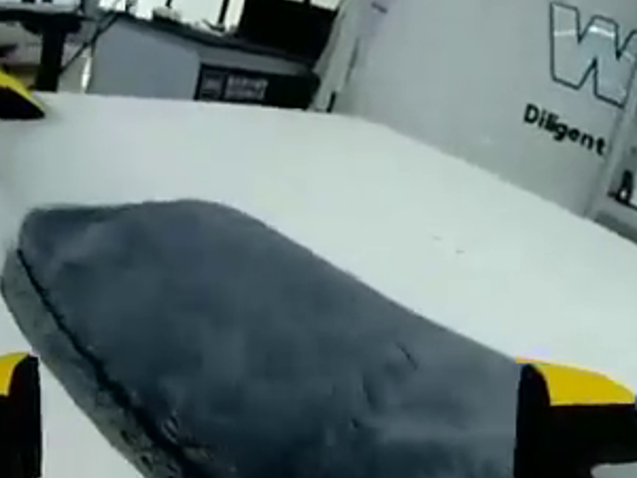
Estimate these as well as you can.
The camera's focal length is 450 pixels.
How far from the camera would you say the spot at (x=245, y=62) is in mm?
Around 2265 millimetres.
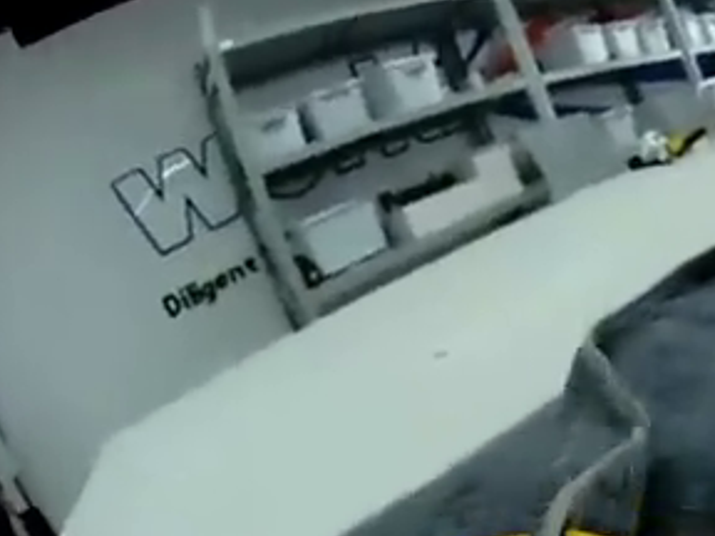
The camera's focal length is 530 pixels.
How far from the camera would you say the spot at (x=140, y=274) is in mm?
Around 2480 millimetres.
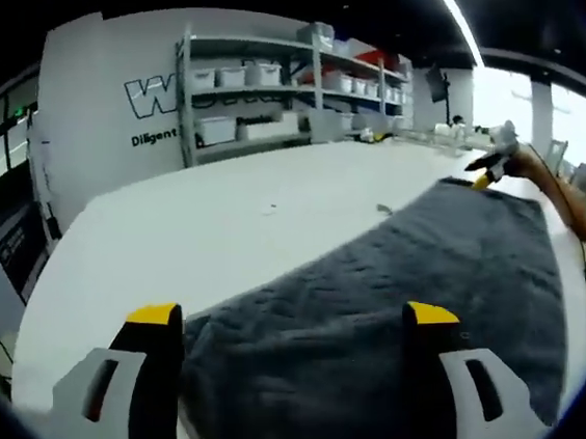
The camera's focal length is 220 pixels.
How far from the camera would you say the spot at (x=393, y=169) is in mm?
Around 612 millimetres.
